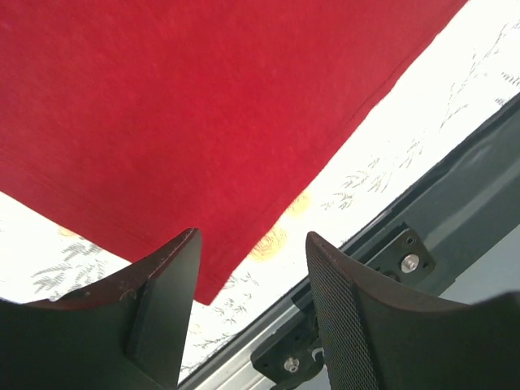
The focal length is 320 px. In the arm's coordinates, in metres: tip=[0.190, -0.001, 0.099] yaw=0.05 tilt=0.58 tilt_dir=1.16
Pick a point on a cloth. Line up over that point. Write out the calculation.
Cloth: pixel (159, 118)
Spot straight below the gripper: (217, 180)
Gap right in the image ≈ -0.037 m
Gap up in the image ≈ 0.045 m
Image right, in the arm's axes = (cos(yaw), sin(yaw)) = (cos(0.05), sin(0.05)) = (0.999, 0.050)
Image up, in the arm's axes = (-sin(yaw), cos(yaw)) = (-0.050, 0.999)
Move = gap right × image right + gap up × image up = -0.037 × (0.999, 0.050) + 0.045 × (-0.050, 0.999) = (-0.039, 0.043) m
New position = tip + move = (0.190, -0.001) + (-0.039, 0.043) = (0.151, 0.042) m
Length of the move = √((-0.039)² + 0.043²) = 0.058 m
Already lined up (within 0.02 m)? 0.058 ≥ 0.02, so no
